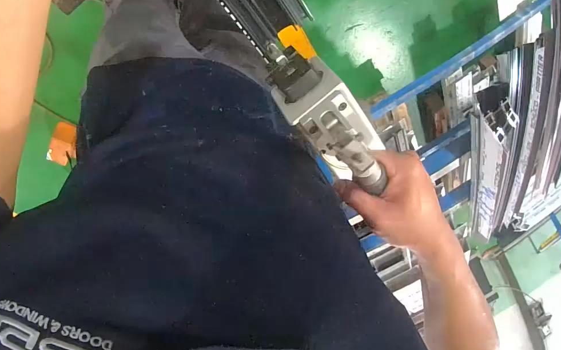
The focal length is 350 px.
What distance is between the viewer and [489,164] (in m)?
0.697

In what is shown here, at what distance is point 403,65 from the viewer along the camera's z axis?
1.587 metres

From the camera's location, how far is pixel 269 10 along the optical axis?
375 millimetres

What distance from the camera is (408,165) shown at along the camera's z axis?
333 mm

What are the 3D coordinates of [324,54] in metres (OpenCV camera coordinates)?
(0.204, -0.519, 1.470)

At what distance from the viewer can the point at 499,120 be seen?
608 mm

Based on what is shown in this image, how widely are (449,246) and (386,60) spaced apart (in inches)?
53.62

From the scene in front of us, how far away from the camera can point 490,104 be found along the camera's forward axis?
60.7 centimetres

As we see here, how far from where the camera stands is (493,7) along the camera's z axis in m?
1.413

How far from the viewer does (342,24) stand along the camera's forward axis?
132.6 centimetres

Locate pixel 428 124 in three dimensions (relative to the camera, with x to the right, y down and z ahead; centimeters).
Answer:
(91.5, -27.2, 200.7)

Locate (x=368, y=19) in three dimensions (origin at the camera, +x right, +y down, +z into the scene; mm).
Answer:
(386, -614, 1319)

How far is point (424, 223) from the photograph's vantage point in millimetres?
328
